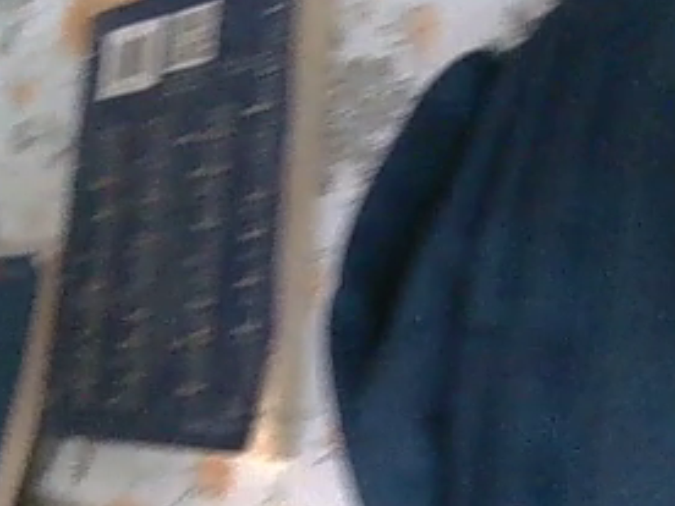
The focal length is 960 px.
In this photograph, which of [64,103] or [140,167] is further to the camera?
[64,103]

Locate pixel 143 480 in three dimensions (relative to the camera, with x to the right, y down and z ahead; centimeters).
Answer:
(-7.6, 8.9, 36.9)

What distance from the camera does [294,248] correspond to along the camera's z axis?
340 millimetres

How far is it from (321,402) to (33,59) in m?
0.243

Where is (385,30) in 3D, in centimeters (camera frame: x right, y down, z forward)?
(1.7, -7.8, 34.7)

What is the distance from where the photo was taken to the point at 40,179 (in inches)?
17.57

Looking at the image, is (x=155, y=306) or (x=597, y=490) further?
(x=155, y=306)

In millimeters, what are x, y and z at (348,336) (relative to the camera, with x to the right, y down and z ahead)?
(3, 22, 253)

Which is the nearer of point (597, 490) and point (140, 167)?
point (597, 490)

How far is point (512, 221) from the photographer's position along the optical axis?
226mm

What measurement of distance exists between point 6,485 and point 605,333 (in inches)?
11.09

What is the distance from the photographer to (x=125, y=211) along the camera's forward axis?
39.1cm

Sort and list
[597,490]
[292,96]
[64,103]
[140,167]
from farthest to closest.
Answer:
1. [64,103]
2. [140,167]
3. [292,96]
4. [597,490]

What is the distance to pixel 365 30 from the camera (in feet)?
1.157

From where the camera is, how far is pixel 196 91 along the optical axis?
0.380 meters

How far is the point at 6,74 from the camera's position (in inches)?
18.91

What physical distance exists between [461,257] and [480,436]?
43mm

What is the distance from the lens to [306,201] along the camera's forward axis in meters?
0.345

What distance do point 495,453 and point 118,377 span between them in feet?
0.662

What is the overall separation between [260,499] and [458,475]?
5.39 inches

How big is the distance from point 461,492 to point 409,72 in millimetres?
171

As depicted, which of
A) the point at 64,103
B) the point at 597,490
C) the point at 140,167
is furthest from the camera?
the point at 64,103

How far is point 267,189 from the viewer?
13.59 inches
